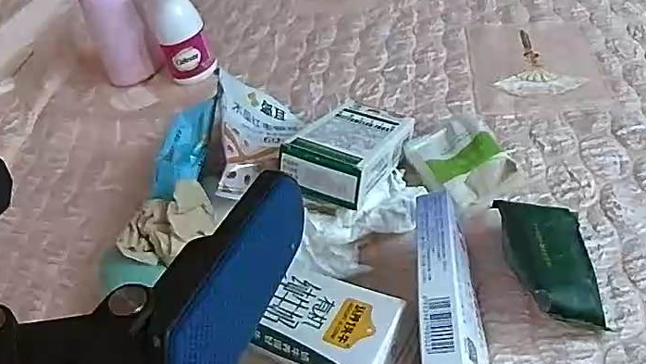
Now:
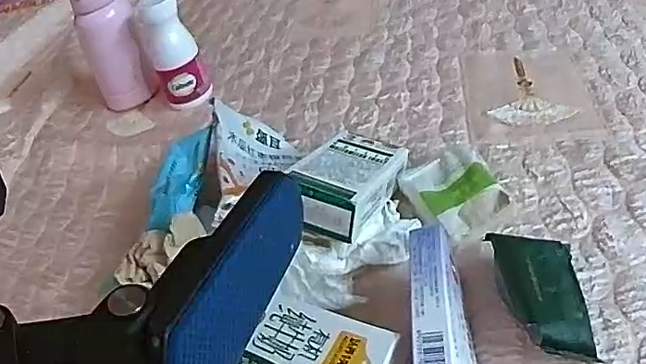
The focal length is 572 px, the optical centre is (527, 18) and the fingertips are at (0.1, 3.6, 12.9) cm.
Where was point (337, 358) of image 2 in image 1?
[342, 326]
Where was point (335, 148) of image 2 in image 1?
[341, 116]
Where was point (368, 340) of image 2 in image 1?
[374, 307]
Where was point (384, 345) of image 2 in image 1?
[390, 312]
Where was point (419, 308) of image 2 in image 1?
[427, 273]
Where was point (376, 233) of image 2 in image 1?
[382, 201]
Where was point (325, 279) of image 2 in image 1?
[330, 247]
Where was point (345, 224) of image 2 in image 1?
[351, 191]
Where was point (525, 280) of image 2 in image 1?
[532, 247]
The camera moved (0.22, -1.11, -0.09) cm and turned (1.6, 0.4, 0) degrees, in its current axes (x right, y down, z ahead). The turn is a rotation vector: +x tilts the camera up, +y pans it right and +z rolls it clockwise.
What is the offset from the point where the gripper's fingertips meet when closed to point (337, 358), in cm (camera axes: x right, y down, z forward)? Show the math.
Same point in image 1: (342, 326)
Lens distortion: too large to triangulate
Estimated depth ≈ 21.7 cm
Right of the camera ≈ -8.7 cm
Down from the camera ≈ 15.5 cm
Offset = (right, down, depth) - fingertips = (-8.7, 15.5, 21.7) - (0.1, 3.6, 12.9) = (-8.8, 11.9, 8.8) cm
Between the fingers? no
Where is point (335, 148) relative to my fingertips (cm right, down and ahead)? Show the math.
Same point in image 1: (341, 116)
Lens distortion: too large to triangulate
Estimated depth ≈ 34.9 cm
Right of the camera ≈ -12.4 cm
Down from the camera ≈ 8.4 cm
Offset = (right, down, depth) - fingertips = (-12.4, 8.4, 34.9) - (0.1, 3.6, 12.9) = (-12.5, 4.8, 22.0) cm
Between the fingers? no
